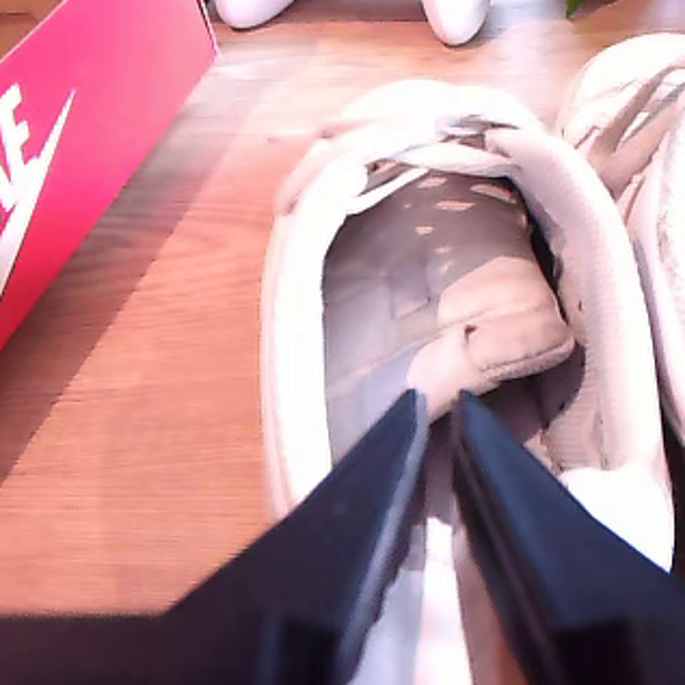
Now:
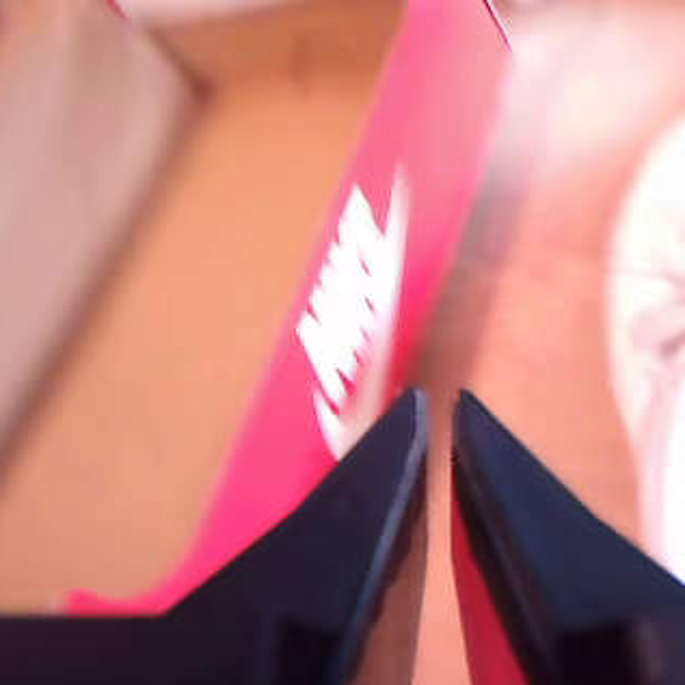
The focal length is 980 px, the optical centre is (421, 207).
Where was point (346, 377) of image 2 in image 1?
out of view
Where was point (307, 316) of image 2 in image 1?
out of view
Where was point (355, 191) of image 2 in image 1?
[13, 88]
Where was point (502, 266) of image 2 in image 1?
[168, 232]
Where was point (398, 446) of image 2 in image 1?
on the gripper
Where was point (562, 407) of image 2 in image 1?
[205, 349]
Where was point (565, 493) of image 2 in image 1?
on the gripper
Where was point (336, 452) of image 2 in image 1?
out of view
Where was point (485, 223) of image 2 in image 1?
[158, 197]
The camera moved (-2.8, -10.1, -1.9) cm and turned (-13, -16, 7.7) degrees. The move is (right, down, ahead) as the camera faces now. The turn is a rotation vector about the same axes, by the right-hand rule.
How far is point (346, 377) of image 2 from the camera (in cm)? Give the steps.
Match in image 1: out of view, so can't triangulate
Depth by eye ≈ 34.7 cm
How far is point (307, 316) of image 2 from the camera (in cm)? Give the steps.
Match in image 1: out of view, so can't triangulate
Depth by eye ≈ 33.0 cm
